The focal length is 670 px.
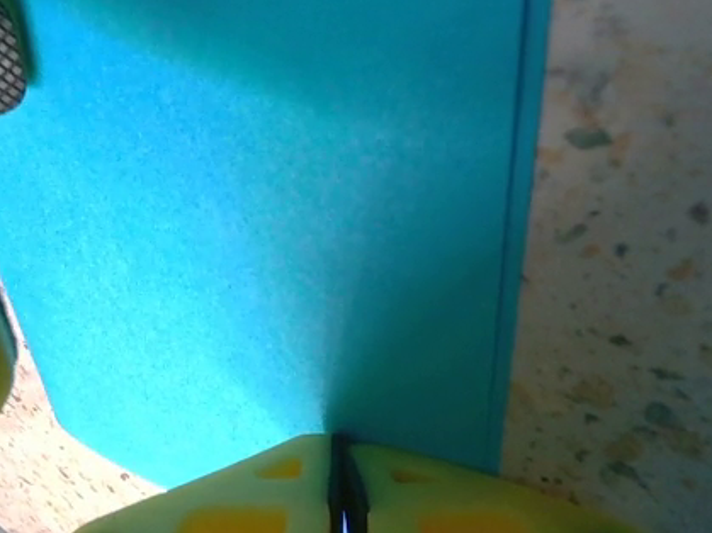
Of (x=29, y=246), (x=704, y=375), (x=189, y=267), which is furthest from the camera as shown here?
(x=29, y=246)

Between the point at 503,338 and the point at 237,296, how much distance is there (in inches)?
1.42

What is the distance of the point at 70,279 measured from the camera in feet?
0.36

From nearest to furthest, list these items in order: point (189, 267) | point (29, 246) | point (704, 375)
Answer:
1. point (704, 375)
2. point (189, 267)
3. point (29, 246)

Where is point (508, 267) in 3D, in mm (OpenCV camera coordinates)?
(14, 0, 61)

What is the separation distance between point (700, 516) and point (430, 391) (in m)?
0.03

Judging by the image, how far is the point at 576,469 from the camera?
0.07 m

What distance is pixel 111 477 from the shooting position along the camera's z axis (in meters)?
0.15

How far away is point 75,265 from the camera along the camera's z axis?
0.345ft

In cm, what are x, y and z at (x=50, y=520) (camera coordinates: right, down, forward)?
(-9.4, 7.8, 20.7)

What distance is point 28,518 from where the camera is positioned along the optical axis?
8.78 inches

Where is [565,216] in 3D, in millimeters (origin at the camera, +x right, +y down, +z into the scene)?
(17, -4, 55)

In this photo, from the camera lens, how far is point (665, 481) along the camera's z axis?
6.6cm

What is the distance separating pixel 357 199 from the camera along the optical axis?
2.61 inches

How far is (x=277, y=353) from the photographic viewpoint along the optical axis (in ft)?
0.29

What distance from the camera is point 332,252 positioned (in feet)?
0.24

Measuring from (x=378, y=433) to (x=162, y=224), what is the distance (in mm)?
39

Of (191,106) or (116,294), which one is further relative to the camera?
(116,294)

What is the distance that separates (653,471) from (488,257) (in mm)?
27

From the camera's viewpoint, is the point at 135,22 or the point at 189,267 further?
the point at 189,267
